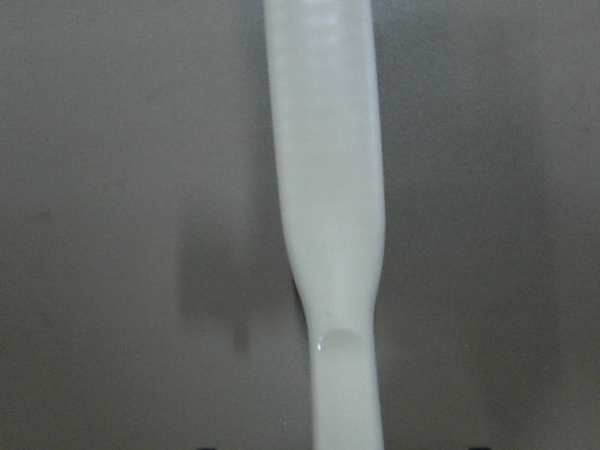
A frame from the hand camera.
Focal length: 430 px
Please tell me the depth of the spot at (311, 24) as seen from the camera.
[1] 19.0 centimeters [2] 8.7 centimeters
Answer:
1
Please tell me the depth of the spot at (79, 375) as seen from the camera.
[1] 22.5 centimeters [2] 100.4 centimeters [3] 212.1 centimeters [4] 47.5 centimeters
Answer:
1
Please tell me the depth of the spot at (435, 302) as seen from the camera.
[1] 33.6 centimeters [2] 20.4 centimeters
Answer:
2
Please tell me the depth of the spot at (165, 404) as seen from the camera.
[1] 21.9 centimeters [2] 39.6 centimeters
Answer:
1
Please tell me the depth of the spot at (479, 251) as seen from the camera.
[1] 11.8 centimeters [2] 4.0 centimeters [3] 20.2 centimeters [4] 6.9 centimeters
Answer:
3
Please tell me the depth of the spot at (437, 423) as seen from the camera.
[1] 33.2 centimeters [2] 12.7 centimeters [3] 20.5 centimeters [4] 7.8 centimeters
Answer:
3
